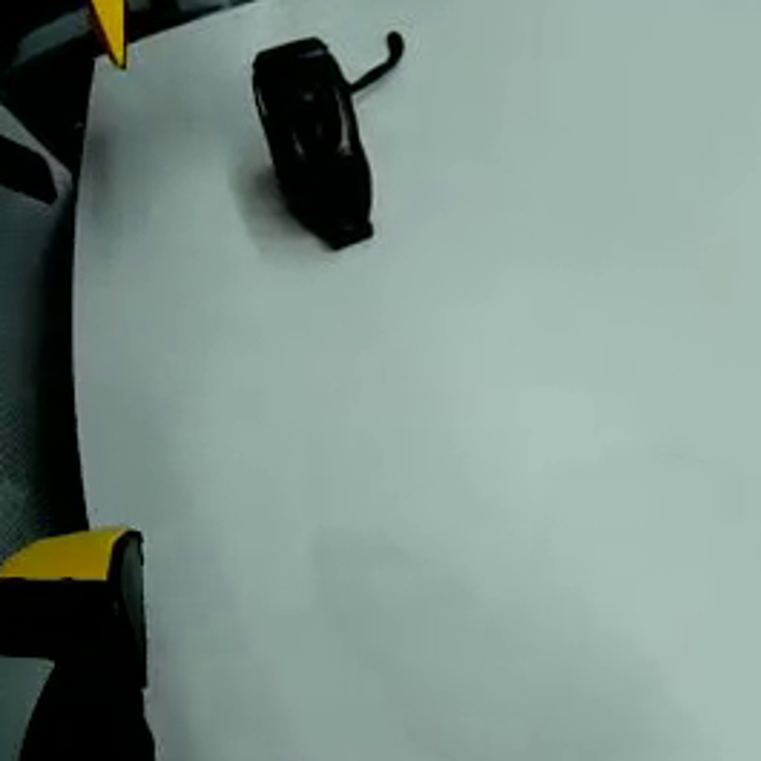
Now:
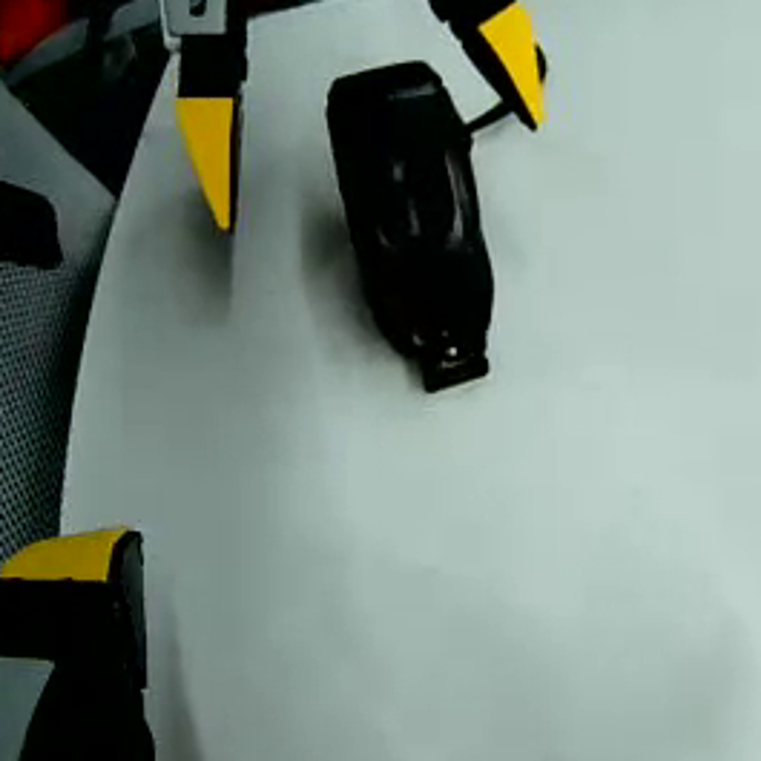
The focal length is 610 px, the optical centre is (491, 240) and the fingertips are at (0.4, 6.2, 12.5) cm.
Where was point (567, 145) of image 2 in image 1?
[435, 109]
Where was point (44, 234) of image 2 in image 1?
[45, 173]
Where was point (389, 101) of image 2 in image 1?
[296, 60]
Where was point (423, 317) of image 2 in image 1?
[324, 206]
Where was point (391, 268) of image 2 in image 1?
[303, 175]
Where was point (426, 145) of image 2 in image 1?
[325, 84]
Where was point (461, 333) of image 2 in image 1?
[350, 208]
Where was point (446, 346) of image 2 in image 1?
[343, 223]
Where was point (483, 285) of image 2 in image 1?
[365, 182]
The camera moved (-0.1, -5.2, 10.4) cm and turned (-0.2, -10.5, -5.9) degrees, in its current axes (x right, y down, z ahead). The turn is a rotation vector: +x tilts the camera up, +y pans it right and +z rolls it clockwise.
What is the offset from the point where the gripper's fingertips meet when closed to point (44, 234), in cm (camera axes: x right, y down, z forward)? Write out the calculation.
Same point in image 1: (45, 173)
Lens distortion: too large to triangulate
Depth ≈ 21.1 cm
Right of the camera ≈ -19.2 cm
Down from the camera ≈ -0.3 cm
Offset = (right, down, depth) - fingertips = (-19.2, -0.3, 21.1) - (0.4, 6.2, 12.5) = (-19.6, -6.5, 8.6) cm
Between the fingers? no
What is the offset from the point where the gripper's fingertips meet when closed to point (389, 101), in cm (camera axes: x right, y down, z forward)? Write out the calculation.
Same point in image 1: (296, 60)
Lens distortion: too large to triangulate
Depth ≈ 19.8 cm
Right of the camera = (x - centre x) · depth / focal length = (389 - 491) · 19.8 / 610 = -3.3 cm
Down from the camera = (y - centre y) · depth / focal length = (101 - 240) · 19.8 / 610 = -4.5 cm
Offset = (right, down, depth) - fingertips = (-3.3, -4.5, 19.8) - (0.4, 6.2, 12.5) = (-3.7, -10.7, 7.3) cm
Between the fingers? no
